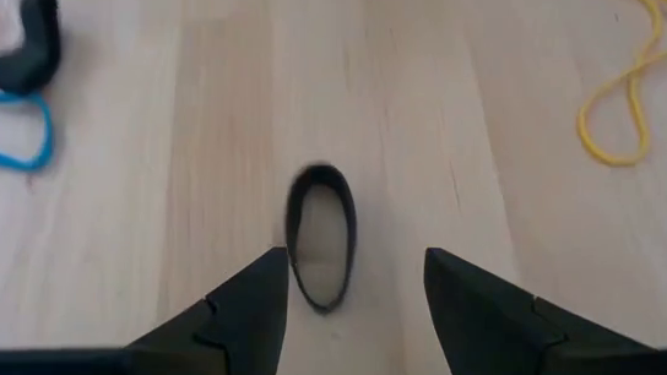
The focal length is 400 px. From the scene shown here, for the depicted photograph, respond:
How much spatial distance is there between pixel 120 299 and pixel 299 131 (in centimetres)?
10.2

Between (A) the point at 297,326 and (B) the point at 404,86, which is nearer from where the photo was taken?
(A) the point at 297,326

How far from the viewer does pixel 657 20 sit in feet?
0.632

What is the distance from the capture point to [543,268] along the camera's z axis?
153mm

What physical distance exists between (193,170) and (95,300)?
0.065 m

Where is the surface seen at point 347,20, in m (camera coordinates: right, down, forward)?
(0.007, -0.084, 0.201)

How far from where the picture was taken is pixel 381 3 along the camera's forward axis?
0.204 m

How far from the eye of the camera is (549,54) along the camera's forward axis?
0.619 ft

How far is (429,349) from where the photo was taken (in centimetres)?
14.4

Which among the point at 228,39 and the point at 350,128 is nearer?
the point at 350,128

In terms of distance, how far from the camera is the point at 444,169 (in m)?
0.170

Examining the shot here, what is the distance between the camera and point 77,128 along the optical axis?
18.5cm

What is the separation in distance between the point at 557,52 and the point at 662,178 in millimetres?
71

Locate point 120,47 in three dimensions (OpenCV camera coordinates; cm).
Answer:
(-10.9, -7.2, 20.2)

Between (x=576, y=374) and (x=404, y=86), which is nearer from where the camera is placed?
(x=576, y=374)

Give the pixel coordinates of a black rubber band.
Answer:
[320, 234]

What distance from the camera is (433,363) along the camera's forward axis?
14.3 cm

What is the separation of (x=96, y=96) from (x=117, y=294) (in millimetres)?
98
